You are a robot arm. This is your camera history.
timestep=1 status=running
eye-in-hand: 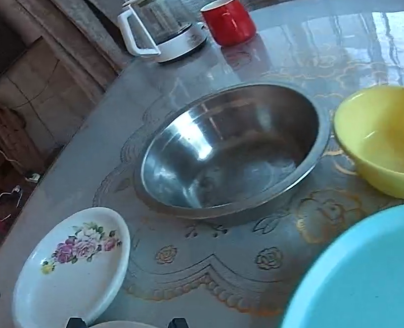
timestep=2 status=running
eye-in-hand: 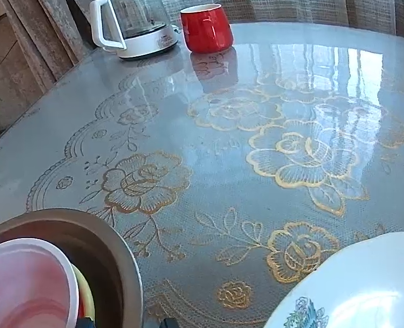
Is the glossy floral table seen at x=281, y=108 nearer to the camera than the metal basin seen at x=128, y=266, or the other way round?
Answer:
the metal basin
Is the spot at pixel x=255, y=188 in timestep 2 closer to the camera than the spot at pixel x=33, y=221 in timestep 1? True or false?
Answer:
true
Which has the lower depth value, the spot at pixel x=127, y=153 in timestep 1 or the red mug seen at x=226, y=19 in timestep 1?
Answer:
the spot at pixel x=127, y=153 in timestep 1
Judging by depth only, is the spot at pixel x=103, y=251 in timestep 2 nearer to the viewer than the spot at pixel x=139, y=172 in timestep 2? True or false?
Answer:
true
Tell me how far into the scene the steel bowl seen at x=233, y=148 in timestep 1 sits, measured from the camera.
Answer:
318 mm
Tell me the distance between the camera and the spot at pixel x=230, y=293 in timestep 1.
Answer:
202 mm
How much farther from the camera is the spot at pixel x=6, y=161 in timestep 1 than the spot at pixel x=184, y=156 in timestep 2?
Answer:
1582 mm
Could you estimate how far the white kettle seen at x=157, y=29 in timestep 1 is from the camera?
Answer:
617 mm
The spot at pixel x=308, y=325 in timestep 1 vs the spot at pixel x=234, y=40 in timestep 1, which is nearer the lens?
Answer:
the spot at pixel x=308, y=325 in timestep 1
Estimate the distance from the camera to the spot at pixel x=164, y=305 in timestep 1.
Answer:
215 mm
